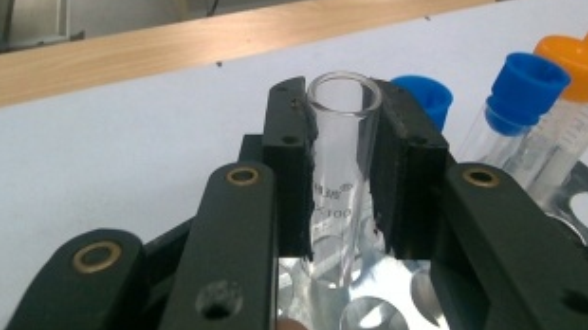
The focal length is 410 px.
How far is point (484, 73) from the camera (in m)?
0.33
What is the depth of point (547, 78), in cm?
10.9
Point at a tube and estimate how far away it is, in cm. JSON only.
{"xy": [334, 219], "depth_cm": 9.2}
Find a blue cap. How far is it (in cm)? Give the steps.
Location: (532, 80)
Edges: (494, 128), (546, 58)
Span in the image = sqrt((546 - 494)^2 + (128 - 58)^2) = 87 px
Physical span: about 2.3 cm
Distance = focal length * physical span / span in the image = 410 * 2.3 / 87 = 10.8 cm
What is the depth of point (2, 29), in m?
1.38
